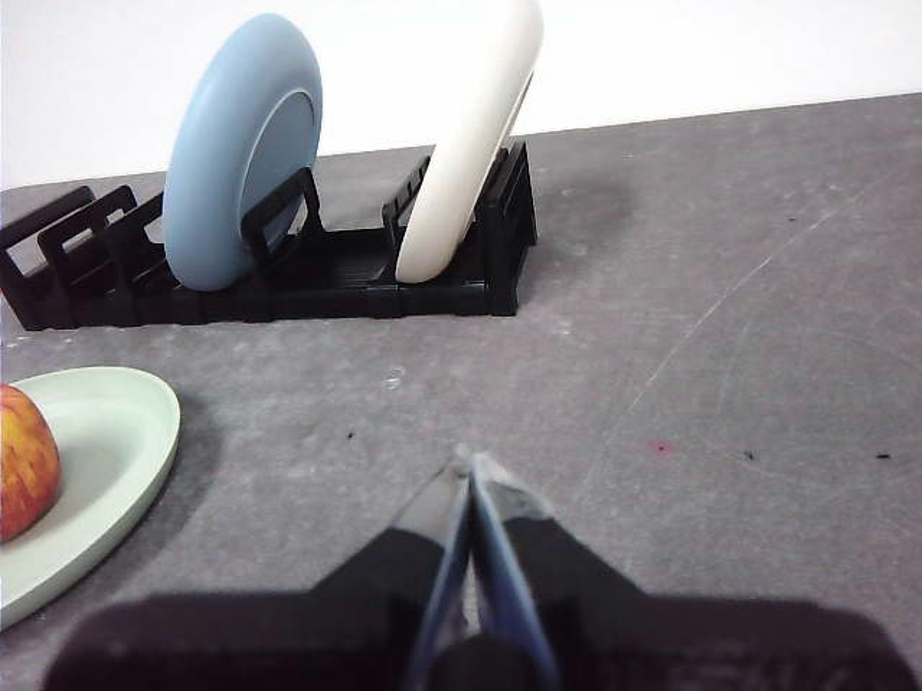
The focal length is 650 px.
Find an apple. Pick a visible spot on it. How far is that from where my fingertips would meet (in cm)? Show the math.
Where the fingertips would meet: at (471, 468), depth ≈ 13.4 cm
Apple: at (22, 461), depth ≈ 29.9 cm
Forward = object depth - fingertip depth = 29.9 - 13.4 = 16.5 cm
Right of the fingertips ≈ -20.6 cm
Down from the fingertips ≈ 2.8 cm
Distance = sqrt(forward^2 + right^2 + down^2) = sqrt(16.5^2 + (-20.6)^2 + 2.8^2) = 26.5 cm
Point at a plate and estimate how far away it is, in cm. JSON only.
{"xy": [101, 475], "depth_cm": 34.9}
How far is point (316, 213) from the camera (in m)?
0.54
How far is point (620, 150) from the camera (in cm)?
64.8
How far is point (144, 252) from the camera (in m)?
0.50
